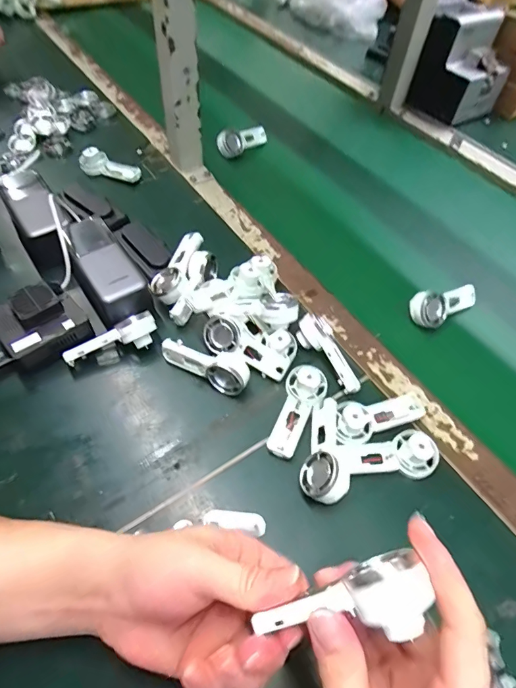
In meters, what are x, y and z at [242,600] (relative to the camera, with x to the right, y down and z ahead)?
(-0.008, 0.137, 0.225)

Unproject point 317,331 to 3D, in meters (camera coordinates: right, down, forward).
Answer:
(0.061, -0.013, 0.434)

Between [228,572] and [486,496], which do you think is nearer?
[228,572]

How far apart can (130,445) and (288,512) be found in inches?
6.05

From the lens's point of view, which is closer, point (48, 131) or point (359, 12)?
point (48, 131)

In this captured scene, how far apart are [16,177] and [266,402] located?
421 mm

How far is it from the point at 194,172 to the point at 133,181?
89 millimetres

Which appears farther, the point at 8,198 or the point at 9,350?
the point at 8,198

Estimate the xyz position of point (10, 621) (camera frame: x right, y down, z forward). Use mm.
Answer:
(-154, 173, 262)

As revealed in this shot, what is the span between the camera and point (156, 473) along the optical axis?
1.217 ft

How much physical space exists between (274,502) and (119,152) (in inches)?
21.49

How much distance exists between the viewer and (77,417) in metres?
0.401

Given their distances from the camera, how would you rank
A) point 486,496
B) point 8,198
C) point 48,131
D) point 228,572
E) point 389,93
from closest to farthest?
point 228,572 → point 486,496 → point 8,198 → point 48,131 → point 389,93

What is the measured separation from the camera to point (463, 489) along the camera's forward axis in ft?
1.232

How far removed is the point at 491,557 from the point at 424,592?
19.5 cm

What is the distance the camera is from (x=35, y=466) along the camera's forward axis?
14.58 inches

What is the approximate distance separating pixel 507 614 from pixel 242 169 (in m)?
0.668

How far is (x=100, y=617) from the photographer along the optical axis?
0.248 m

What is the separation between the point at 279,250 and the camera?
552 mm

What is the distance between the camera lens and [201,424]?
400 mm

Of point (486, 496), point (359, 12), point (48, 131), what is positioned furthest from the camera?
point (359, 12)

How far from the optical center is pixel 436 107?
0.774 m

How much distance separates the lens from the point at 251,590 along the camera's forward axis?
0.741 feet
